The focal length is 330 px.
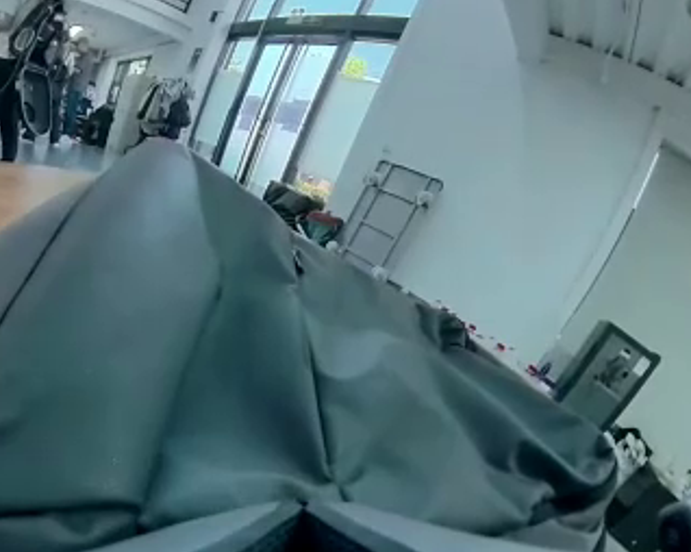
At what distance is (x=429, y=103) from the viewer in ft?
9.561

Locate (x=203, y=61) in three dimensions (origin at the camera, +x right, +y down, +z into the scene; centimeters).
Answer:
(-216.9, -359.4, 473.6)

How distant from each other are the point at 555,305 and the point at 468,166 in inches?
51.28

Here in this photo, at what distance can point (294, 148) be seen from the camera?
13.268ft

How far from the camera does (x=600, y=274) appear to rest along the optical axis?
2.276 meters

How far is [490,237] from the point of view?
8.577 feet

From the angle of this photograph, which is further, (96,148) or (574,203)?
(96,148)

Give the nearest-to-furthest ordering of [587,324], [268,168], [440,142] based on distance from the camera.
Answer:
[587,324]
[440,142]
[268,168]

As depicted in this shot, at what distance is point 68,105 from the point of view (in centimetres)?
421.6

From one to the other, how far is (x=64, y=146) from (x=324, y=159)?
4021 mm

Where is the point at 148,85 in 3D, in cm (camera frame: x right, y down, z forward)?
(-340.3, -363.3, 509.8)

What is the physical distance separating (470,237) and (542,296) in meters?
0.724

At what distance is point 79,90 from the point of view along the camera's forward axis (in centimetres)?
426.0

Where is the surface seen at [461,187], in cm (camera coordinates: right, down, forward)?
(97.2, -74.8, 274.8)

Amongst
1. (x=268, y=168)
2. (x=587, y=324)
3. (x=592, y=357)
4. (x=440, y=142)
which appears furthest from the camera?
(x=268, y=168)

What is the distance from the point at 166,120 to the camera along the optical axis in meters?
4.847

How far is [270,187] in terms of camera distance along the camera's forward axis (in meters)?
3.549

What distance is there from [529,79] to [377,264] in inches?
80.17

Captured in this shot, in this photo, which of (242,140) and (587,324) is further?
(242,140)

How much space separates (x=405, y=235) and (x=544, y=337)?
4.608 ft

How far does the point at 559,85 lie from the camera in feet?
7.723

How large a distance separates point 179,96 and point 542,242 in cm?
540.1

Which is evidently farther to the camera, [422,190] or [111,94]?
[111,94]
